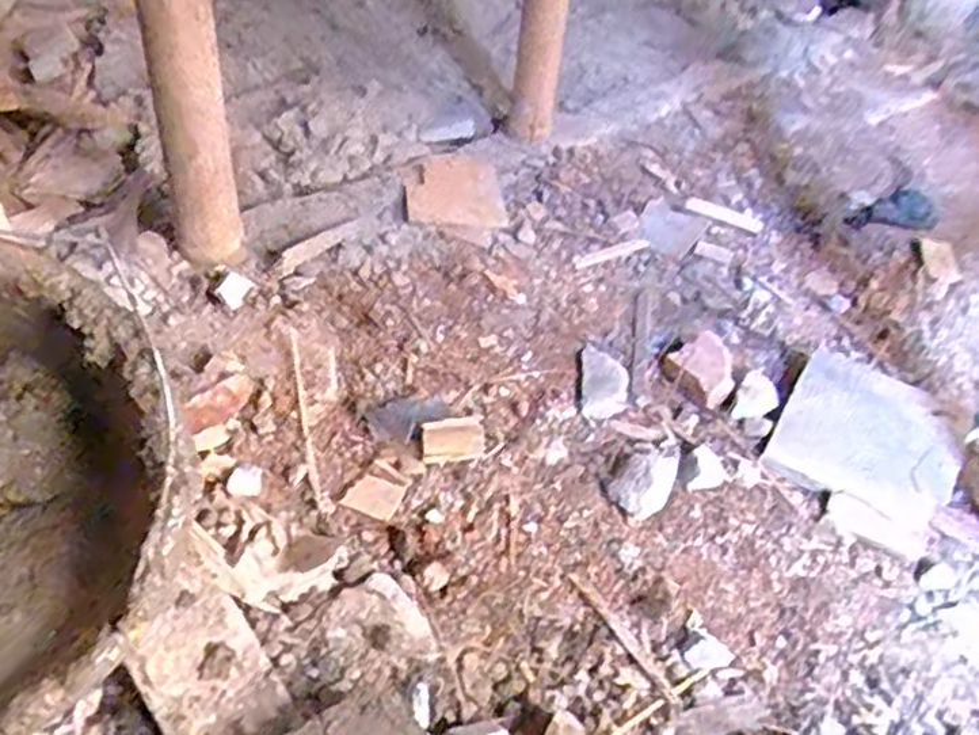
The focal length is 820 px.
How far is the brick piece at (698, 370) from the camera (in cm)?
89.2
